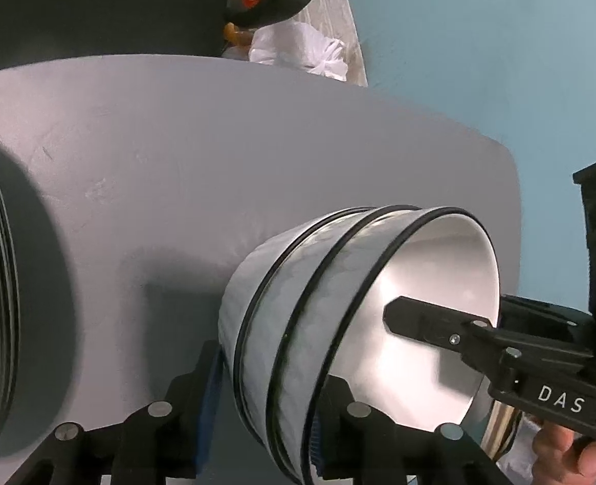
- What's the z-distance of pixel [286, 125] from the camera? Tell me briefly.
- 15.6 cm, roughly.
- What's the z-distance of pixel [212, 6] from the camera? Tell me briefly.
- 33.5 cm, roughly.
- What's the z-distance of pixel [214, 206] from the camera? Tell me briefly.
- 13.7 cm, roughly.
